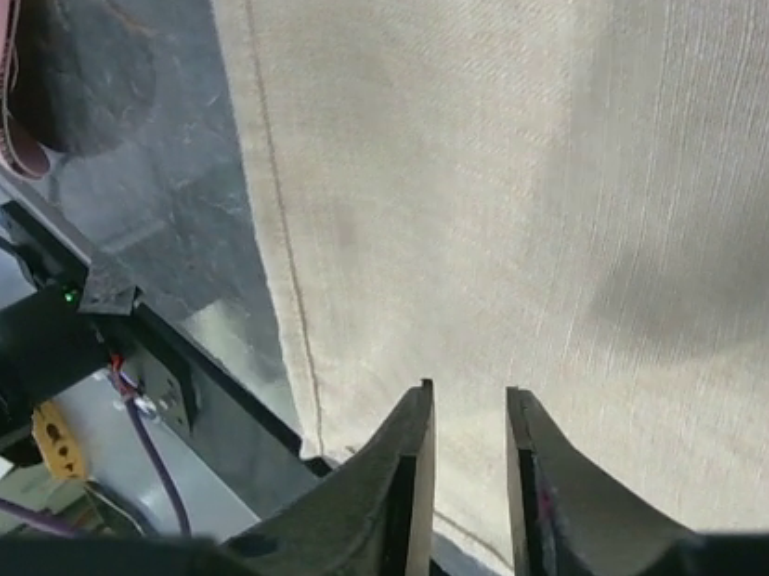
The cloth at (688, 147) lies roughly 2.7 in from the fingertips.
